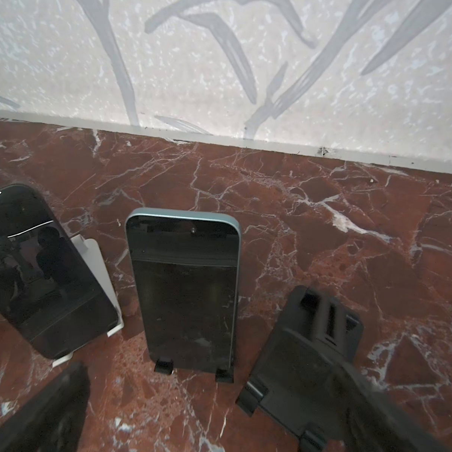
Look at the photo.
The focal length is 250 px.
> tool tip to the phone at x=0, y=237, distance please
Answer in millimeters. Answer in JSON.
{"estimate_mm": 174}
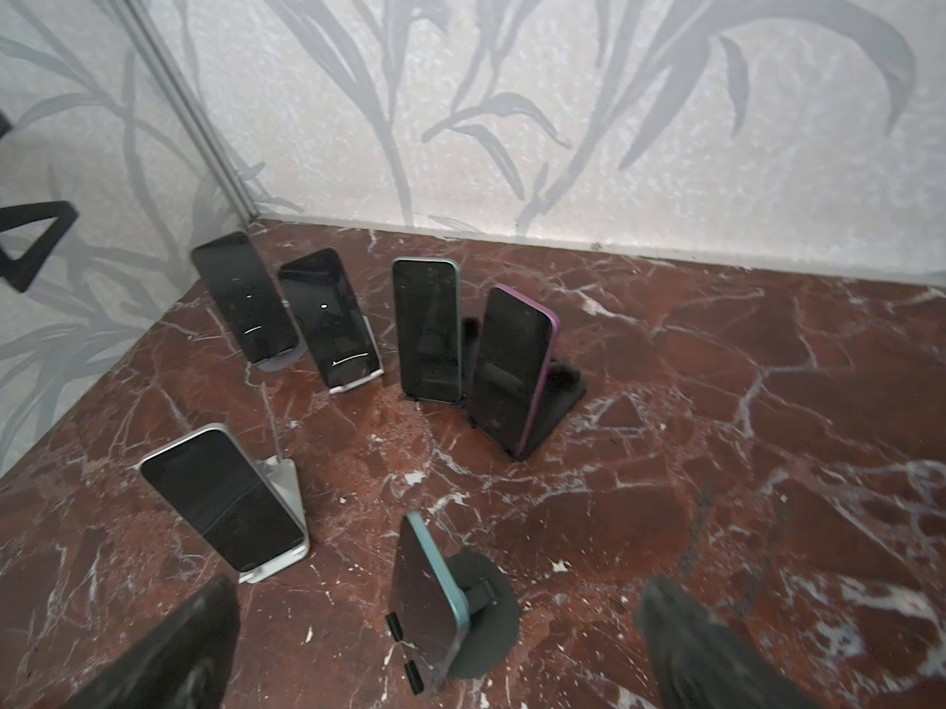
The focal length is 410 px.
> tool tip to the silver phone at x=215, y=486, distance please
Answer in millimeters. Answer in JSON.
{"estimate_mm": 302}
